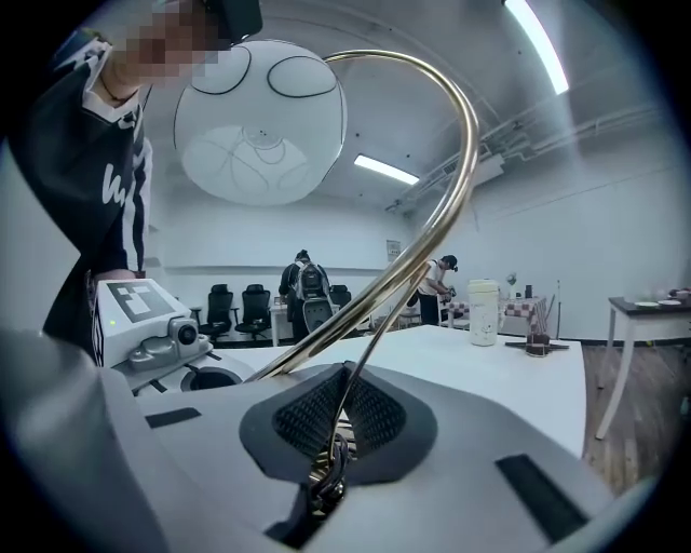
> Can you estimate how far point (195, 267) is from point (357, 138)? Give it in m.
about 3.54m
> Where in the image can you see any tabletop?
(486, 368)
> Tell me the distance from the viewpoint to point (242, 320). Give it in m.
about 2.58m
